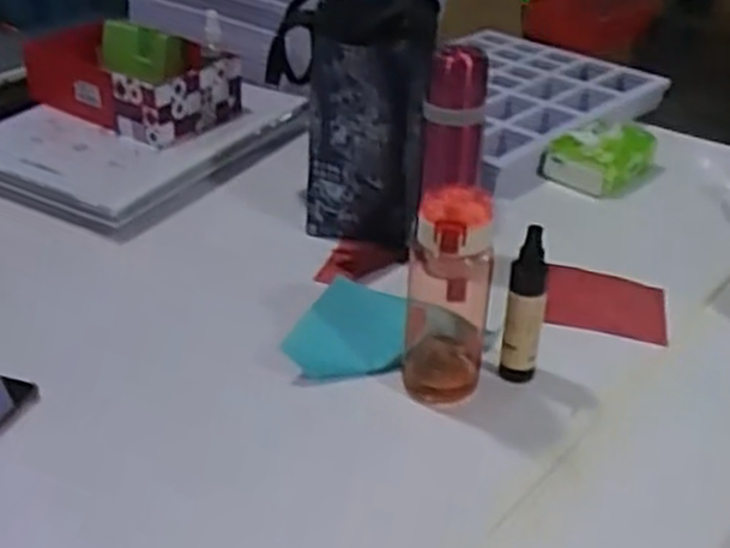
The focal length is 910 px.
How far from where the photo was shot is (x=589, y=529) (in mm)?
726

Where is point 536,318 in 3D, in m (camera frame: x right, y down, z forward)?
(0.159, 0.041, 0.854)

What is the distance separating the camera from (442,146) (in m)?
0.994

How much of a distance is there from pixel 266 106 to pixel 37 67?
13.90 inches

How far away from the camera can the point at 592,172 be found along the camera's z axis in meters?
1.240

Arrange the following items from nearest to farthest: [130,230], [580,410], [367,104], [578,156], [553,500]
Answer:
[553,500]
[580,410]
[367,104]
[130,230]
[578,156]

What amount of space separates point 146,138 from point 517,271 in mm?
619

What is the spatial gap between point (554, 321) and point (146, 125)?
614 millimetres

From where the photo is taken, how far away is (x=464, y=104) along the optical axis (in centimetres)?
96.8

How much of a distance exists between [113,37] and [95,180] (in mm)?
339

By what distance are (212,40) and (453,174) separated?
0.494 metres

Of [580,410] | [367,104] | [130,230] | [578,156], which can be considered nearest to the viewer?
[580,410]

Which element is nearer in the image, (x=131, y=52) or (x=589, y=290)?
(x=589, y=290)

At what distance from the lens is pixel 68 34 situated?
1391mm

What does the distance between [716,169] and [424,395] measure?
639 mm

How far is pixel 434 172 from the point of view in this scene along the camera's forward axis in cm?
100.9

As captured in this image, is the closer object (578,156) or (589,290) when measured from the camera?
(589,290)

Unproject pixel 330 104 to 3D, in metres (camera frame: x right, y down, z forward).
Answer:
(-0.039, -0.189, 1.022)

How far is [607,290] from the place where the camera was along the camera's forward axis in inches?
41.89

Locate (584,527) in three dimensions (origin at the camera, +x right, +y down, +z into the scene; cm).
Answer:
(17.4, 20.1, 72.8)

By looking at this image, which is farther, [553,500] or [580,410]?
[580,410]

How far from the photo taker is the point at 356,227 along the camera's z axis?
1.094 meters

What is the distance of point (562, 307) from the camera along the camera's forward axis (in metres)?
1.009
